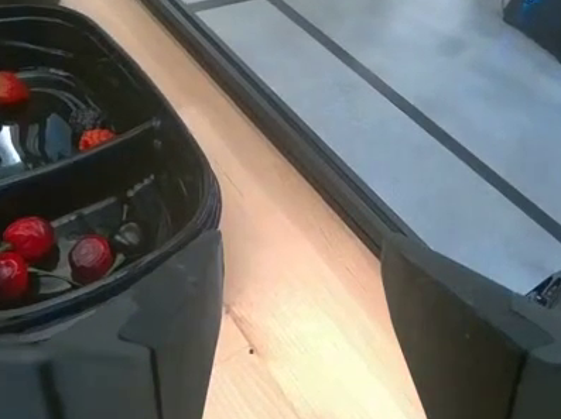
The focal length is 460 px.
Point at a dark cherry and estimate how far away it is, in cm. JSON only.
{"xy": [92, 253], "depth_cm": 24.0}
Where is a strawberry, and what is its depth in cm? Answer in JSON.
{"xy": [10, 92], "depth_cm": 31.2}
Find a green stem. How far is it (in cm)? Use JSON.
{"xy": [4, 247], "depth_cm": 23.8}
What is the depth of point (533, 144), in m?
1.824
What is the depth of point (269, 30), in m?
2.069
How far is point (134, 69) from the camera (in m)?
0.294
